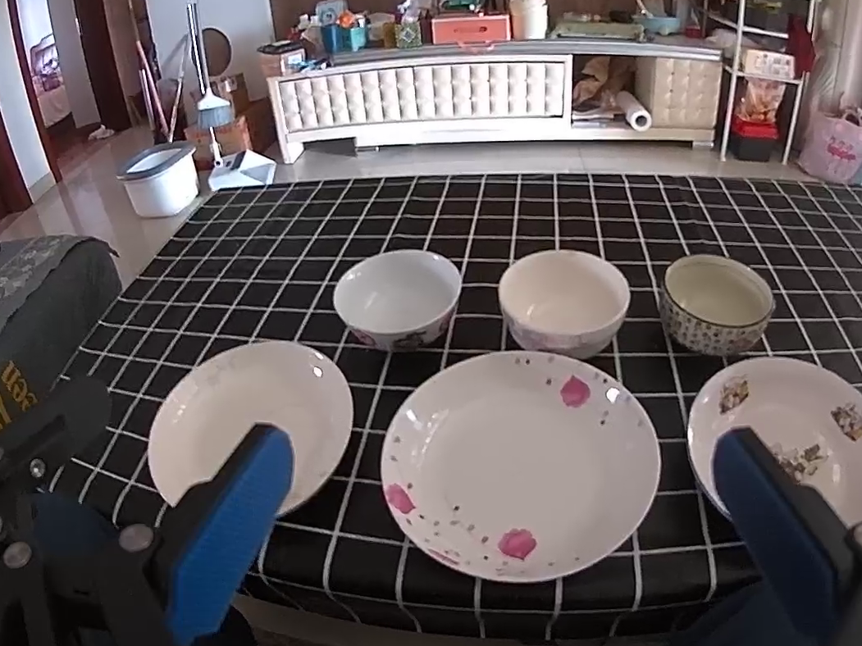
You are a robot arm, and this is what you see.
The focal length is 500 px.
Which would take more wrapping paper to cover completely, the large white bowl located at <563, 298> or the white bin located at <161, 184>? the white bin
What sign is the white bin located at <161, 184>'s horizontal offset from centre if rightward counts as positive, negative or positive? negative
